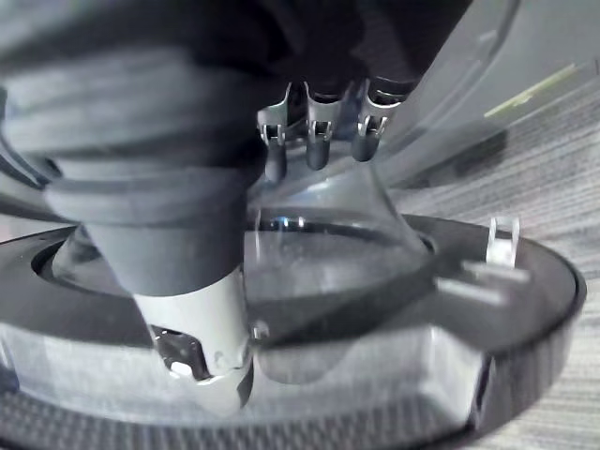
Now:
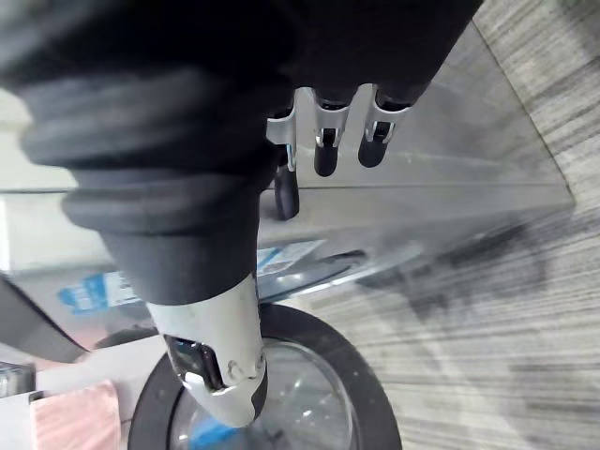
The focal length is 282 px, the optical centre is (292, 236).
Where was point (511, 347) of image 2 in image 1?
[521, 223]
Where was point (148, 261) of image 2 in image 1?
on the gripper
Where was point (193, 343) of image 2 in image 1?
on the gripper
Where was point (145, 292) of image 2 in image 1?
on the gripper
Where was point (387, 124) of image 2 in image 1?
on the gripper
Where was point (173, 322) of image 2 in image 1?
on the gripper
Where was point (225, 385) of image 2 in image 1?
on the gripper
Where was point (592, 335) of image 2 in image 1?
out of view
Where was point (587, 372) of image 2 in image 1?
out of view
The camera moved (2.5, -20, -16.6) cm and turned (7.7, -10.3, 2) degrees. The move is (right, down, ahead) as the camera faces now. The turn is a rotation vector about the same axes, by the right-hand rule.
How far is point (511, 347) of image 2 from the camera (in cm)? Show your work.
Match in image 1: (521, 223)
Lens distortion: small
Corrected for the turn = (521, 223) rotated by (-7.7, 10.3, -2) degrees = (621, 252)
Parallax in x = 621 - 511 = 110 px
Pixels from centre = 621 - 292 = 329 px
Depth = (focal length * move right - pixels from centre * move ahead) / parallax = (282 * 2.5 - 329 * (-16.6)) / 110 = (705 - (-5461.4)) / 110 = 6166.4 / 110 = 56.1 cm
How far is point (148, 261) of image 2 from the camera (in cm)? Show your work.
Match in image 1: it moves with the camera, so can't triangulate
Depth ~ 6.1 cm
